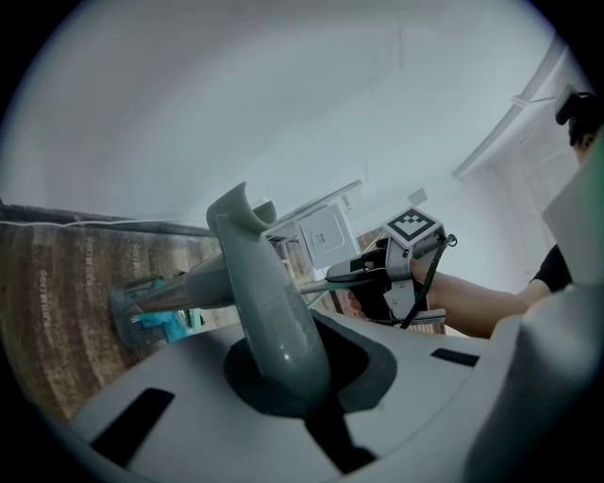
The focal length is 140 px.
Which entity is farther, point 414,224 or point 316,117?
point 316,117

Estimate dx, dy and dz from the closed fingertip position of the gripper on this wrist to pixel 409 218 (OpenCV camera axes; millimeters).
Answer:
(150, -86, 73)

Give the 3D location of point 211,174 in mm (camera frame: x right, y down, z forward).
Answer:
(-282, -202, 373)

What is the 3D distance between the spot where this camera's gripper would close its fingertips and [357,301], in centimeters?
14.5

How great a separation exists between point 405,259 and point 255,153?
0.441 m

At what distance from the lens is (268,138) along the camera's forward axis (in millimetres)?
334

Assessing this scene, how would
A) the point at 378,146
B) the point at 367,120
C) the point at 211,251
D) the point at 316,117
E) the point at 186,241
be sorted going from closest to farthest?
the point at 316,117
the point at 367,120
the point at 378,146
the point at 186,241
the point at 211,251

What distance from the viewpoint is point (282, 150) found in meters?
0.394

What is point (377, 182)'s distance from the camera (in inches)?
33.59

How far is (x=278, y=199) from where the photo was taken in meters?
0.668

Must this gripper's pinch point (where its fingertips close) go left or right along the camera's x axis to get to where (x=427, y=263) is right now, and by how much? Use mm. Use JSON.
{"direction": "right", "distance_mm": 154}

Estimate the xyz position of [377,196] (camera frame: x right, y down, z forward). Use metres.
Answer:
(0.633, -0.377, 1.120)

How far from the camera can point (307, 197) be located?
74.8 centimetres

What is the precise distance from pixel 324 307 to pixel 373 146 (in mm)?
1774

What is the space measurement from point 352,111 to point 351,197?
0.586 metres

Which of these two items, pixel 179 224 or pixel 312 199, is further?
pixel 312 199

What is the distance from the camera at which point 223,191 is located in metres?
0.466

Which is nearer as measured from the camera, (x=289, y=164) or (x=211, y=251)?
(x=289, y=164)

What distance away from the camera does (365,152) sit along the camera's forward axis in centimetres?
51.5

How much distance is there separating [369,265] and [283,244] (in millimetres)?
1174

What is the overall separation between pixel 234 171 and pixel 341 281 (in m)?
0.437

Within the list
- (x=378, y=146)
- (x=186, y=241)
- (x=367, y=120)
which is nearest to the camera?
(x=367, y=120)

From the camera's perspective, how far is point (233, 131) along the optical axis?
276 millimetres

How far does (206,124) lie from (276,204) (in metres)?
0.489

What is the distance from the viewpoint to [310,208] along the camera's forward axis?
0.836 m

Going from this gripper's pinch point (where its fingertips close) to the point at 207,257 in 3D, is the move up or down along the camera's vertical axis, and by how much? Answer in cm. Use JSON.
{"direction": "down", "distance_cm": 3.9}

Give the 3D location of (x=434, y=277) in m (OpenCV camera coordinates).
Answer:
(0.161, 0.046, 0.136)
